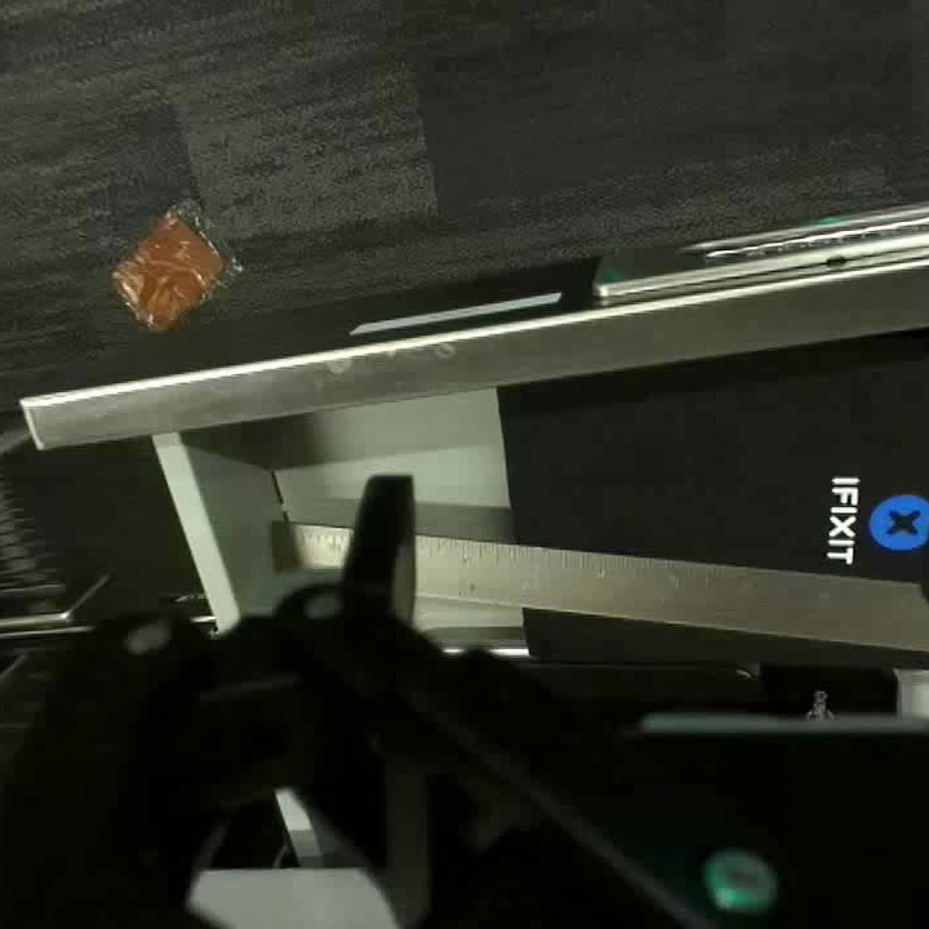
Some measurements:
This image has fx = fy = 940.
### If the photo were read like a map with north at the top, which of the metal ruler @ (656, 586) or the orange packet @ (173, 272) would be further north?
The orange packet.

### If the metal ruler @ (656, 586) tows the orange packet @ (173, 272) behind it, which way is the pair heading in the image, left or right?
Right.

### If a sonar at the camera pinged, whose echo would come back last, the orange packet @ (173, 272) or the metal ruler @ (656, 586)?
The orange packet.

